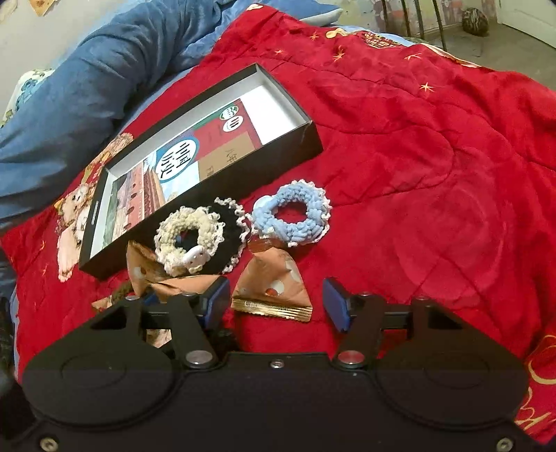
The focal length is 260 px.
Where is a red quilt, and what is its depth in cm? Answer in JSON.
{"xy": [435, 168], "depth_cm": 17.0}
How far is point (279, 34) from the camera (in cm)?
47.0
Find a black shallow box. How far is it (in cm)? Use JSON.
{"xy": [246, 163], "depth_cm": 22.0}
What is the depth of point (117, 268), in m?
0.266
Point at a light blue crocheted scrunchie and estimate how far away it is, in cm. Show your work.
Position in the image: (309, 231)
Edges: (251, 220), (330, 206)
Apparent size = sqrt((330 - 251)^2 + (220 - 206)^2) = 80 px
Physical size ≈ 6.2 cm
Distance = focal length * physical size / apparent size = 260 * 6.2 / 80 = 20.1 cm
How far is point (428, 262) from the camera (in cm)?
13.7
